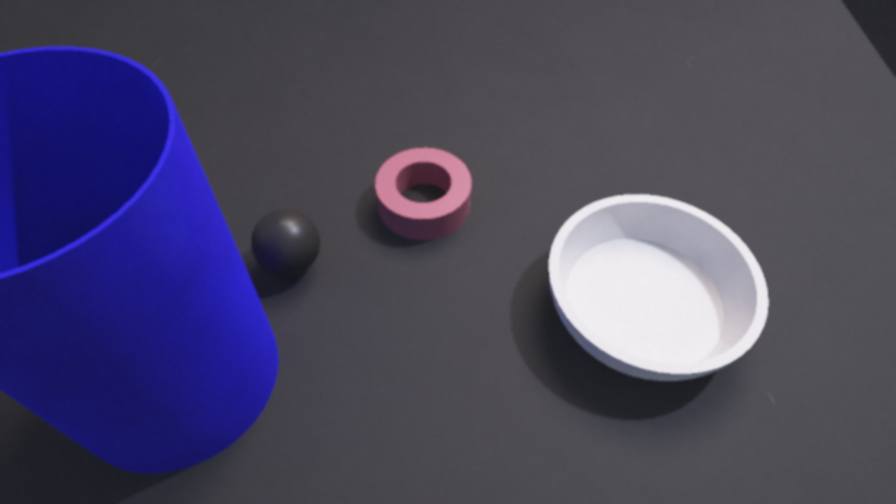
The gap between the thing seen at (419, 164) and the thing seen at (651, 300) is 6 cm.
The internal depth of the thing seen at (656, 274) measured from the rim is 2 cm.
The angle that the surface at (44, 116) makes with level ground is 90 degrees.
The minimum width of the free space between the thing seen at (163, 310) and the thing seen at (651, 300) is 13 cm.
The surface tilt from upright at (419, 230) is 0 degrees.
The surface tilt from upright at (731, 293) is 24 degrees.
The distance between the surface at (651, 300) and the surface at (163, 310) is 23 cm.
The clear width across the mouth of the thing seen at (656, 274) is 9 cm.
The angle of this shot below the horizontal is 54 degrees.
